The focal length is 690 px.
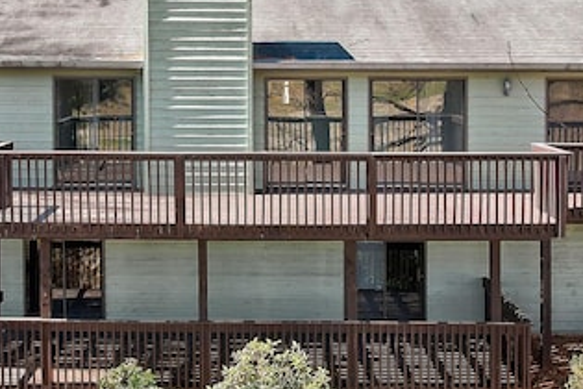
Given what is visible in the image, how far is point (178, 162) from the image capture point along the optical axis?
8667 mm

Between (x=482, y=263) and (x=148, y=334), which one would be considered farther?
(x=482, y=263)

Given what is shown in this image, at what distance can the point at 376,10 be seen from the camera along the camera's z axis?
12074 mm

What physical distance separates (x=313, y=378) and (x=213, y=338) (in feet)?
7.40

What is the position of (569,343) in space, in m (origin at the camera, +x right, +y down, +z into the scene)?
(4.21, 2.25, 11.22)

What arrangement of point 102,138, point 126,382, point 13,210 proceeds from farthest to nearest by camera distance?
point 102,138
point 13,210
point 126,382

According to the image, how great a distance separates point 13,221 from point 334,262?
16.1ft

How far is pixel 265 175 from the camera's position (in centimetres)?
1005

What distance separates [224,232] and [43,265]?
8.12 ft

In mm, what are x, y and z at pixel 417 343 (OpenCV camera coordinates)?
(1614, 1918, 9387)

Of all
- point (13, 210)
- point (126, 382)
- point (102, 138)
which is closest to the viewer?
point (126, 382)

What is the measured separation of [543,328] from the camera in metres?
10.2

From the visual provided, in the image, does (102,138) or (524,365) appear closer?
(524,365)

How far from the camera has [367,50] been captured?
35.8ft

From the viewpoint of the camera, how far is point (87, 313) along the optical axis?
11.0 m

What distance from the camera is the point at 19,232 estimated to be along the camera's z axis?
343 inches

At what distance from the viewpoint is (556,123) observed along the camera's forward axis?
1130cm

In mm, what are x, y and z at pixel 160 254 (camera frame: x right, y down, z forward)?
(-2097, 944, 10972)

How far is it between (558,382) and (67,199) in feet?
24.0

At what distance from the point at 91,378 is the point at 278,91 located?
5056 millimetres

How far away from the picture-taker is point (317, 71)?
10606 millimetres

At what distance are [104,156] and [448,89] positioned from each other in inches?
220

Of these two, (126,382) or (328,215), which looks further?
(328,215)
